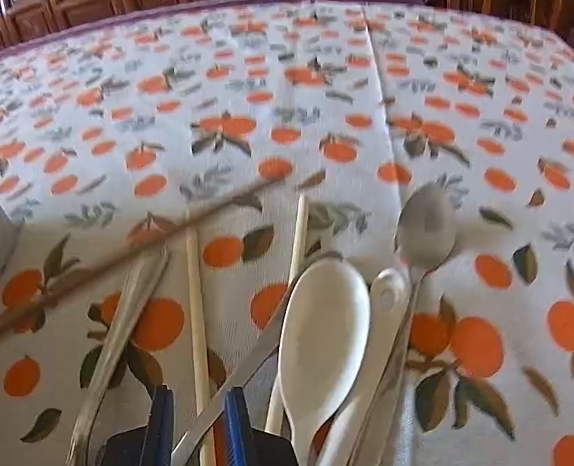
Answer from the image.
Checking pixel column 13, row 16 against pixel column 224, row 363, the one with less depth is pixel column 224, row 363.
Of pixel column 119, row 11 and pixel column 226, row 189, the one sitting further away is pixel column 119, row 11.
Between pixel column 166, row 300 and pixel column 47, row 14, the lens is nearest to pixel column 166, row 300.
Pixel column 75, row 404 is at a depth of 147 mm.
The real-world distance between pixel column 47, row 14 and pixel column 224, row 363 is approximately 1499 mm.
The distance of pixel column 166, row 300 from pixel column 119, row 11 is about 1295 mm.
